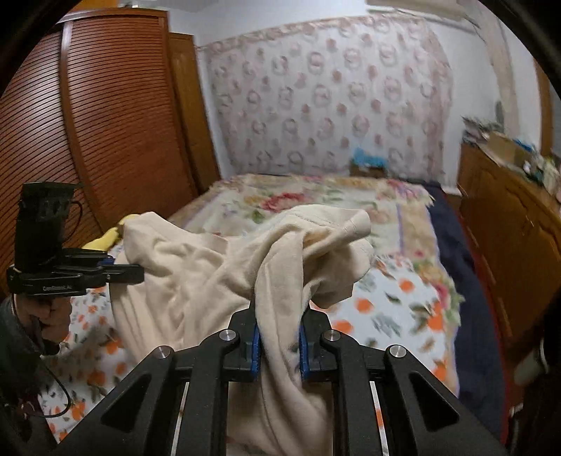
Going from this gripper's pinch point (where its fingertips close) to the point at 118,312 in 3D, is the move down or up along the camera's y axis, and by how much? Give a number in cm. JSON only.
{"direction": "down", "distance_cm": 2.7}

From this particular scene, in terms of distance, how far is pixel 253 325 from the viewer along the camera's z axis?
0.082m

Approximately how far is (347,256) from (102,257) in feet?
0.732

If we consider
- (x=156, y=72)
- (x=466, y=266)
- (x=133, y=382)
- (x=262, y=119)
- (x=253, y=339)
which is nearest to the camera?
(x=133, y=382)

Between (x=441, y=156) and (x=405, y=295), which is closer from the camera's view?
(x=405, y=295)

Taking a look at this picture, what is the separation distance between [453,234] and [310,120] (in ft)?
4.947

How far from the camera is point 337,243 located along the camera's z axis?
104mm

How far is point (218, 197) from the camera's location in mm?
1199

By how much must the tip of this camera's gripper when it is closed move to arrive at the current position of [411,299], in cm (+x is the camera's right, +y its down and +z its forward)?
(15.3, 3.5, 8.7)

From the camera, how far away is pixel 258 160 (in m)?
2.091

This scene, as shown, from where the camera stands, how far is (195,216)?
102.9 centimetres

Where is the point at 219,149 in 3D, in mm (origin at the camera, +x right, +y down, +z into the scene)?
(-658, -962, 2124)

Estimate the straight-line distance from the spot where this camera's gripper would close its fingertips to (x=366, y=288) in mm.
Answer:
155

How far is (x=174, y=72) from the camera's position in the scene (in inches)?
36.02

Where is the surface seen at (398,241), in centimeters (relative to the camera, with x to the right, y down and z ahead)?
(43.0, 1.1, 70.8)

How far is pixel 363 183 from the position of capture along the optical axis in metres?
1.136

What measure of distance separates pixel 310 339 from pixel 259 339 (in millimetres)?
20

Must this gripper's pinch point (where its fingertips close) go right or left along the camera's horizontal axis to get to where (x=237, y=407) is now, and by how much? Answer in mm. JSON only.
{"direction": "left", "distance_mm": 19}

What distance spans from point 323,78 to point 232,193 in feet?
4.144

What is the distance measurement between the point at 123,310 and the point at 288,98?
6.519ft

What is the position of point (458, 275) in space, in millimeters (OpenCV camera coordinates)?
(563, 116, 507)

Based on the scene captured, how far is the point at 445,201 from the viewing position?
2.971 feet

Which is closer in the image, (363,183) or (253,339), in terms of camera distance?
(253,339)

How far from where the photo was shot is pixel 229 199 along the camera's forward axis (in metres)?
1.194

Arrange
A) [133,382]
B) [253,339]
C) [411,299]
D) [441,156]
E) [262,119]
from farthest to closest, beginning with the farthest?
[262,119] → [441,156] → [411,299] → [253,339] → [133,382]

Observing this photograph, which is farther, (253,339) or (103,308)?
(103,308)

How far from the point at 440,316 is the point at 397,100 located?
180.9 centimetres
